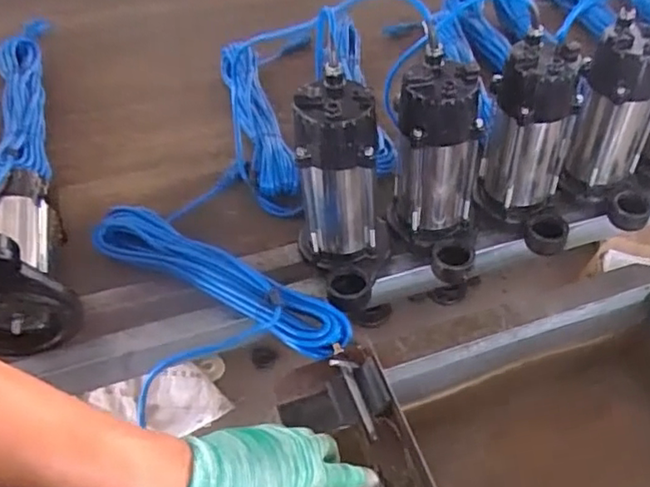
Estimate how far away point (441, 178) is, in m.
0.683
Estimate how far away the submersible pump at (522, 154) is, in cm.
77.0
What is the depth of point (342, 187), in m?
0.657
